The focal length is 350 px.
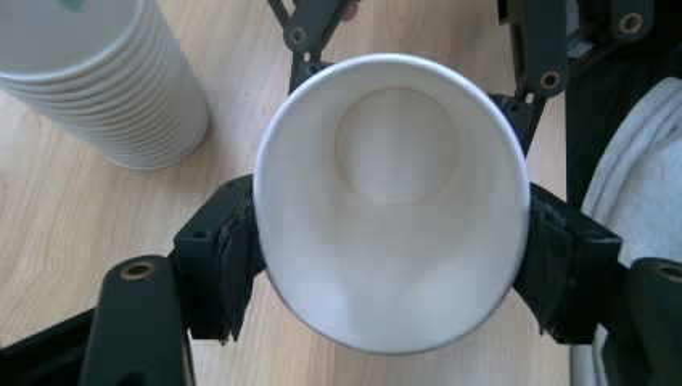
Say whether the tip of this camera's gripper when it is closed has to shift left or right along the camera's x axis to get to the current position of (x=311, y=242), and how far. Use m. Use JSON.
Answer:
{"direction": "left", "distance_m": 0.018}

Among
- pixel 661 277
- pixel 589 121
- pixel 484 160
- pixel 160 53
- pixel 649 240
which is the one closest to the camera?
pixel 661 277

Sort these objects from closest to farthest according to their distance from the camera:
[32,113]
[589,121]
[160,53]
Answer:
[160,53] < [32,113] < [589,121]

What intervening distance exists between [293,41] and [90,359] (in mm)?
83

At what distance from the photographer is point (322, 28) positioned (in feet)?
0.30

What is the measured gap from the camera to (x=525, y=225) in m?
0.08

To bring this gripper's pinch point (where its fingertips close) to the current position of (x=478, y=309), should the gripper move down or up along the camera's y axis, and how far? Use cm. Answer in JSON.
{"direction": "down", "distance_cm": 2.1}

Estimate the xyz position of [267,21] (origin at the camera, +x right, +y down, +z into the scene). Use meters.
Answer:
(-0.052, -0.123, 0.249)

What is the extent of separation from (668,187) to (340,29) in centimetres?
22.5

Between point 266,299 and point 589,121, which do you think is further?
point 589,121

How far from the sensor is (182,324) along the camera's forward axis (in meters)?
0.06

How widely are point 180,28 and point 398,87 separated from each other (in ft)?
0.65

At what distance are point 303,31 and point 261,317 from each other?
0.509 ft

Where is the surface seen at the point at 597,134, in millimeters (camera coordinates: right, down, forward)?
(192, -44, 259)

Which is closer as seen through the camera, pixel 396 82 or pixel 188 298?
pixel 188 298

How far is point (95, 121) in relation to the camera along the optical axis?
0.502 feet

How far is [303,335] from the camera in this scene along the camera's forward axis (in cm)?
19.4

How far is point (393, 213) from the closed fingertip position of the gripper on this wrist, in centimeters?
3.3

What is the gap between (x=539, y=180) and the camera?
0.758 feet

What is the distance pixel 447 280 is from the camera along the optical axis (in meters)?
0.10

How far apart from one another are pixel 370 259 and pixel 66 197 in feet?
0.64

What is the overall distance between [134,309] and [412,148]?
108 millimetres

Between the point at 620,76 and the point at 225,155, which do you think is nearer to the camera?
the point at 225,155

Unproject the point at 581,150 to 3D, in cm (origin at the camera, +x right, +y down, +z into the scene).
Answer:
(17.7, -3.2, 25.5)

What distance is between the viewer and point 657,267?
6.5cm

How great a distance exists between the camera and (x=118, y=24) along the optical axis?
5.00 inches

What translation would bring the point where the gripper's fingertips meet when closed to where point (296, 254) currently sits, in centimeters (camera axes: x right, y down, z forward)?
(-2.2, 0.9, -1.8)
